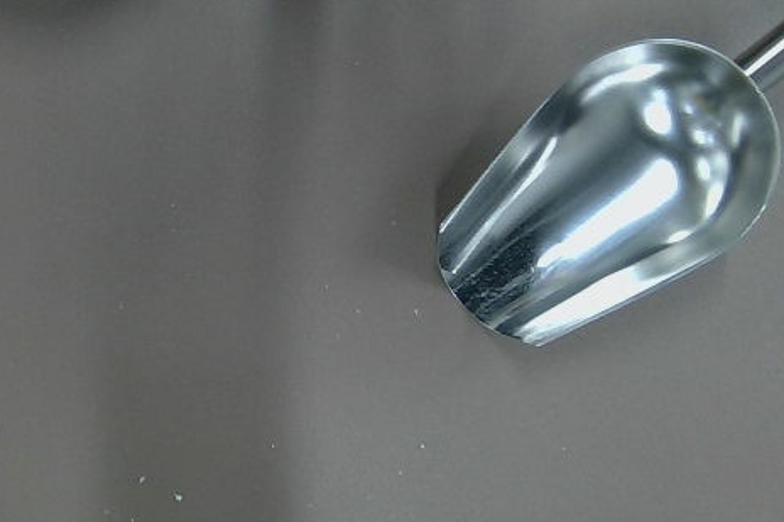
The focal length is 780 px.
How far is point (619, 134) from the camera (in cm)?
33.4
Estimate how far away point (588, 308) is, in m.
0.34
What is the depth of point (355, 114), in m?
0.37
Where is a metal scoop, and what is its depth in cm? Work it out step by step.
Location: (605, 191)
Edge pixels: (614, 51), (719, 255)
Size in pixels = sqrt((719 - 614)^2 + (255 - 51)^2) = 229 px
True size: about 9.8 cm
Distance from the camera = focal length * true size / size in pixels = 780 * 9.8 / 229 = 33.4 cm
